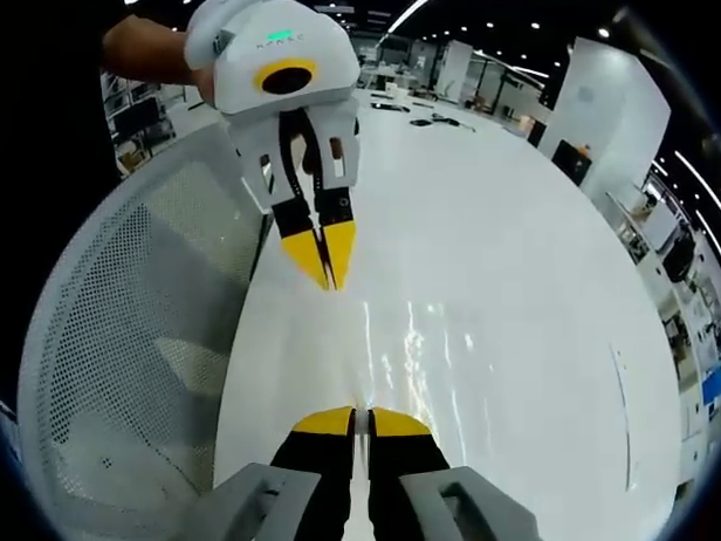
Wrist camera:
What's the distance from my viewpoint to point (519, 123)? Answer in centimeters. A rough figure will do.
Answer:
417 centimeters
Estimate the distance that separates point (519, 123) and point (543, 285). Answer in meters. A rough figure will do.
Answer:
6.25 meters
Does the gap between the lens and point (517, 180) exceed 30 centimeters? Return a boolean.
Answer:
true
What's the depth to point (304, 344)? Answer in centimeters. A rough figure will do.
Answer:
22 centimeters
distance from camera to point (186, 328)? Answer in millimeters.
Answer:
184 millimeters
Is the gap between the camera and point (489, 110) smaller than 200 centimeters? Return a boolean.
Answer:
false
